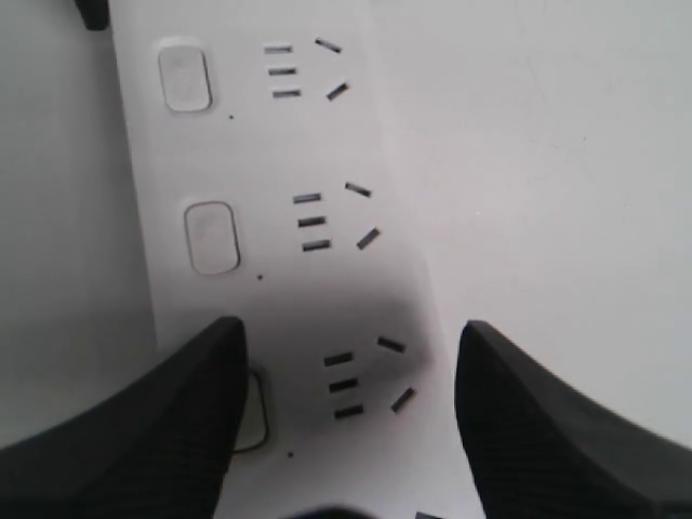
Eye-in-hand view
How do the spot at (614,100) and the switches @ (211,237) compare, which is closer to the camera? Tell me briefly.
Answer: The switches @ (211,237), it seems.
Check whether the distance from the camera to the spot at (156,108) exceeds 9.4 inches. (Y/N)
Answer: N
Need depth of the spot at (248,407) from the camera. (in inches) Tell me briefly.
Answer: Looks like 4.7 inches.
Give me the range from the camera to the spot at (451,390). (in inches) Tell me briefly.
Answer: Depth: 5.3 inches.
